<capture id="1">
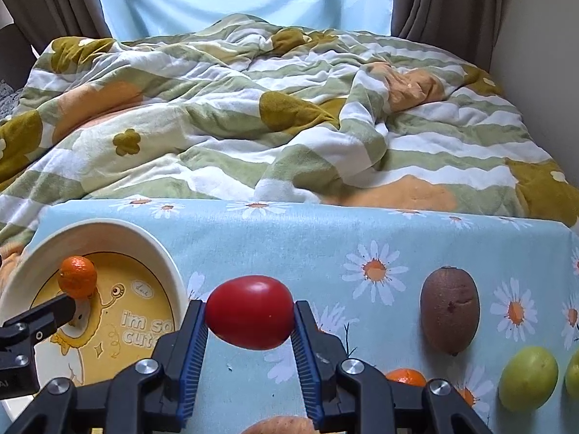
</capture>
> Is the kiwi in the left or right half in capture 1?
Right.
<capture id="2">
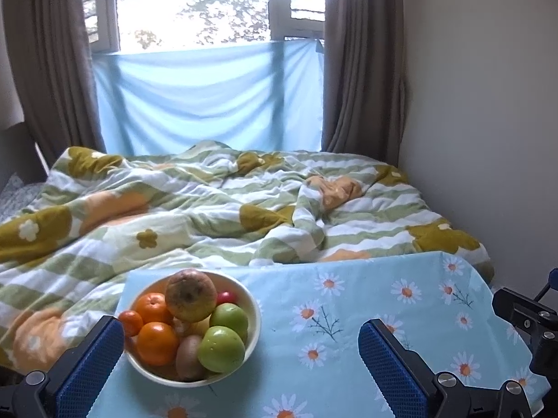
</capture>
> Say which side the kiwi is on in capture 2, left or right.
Left.
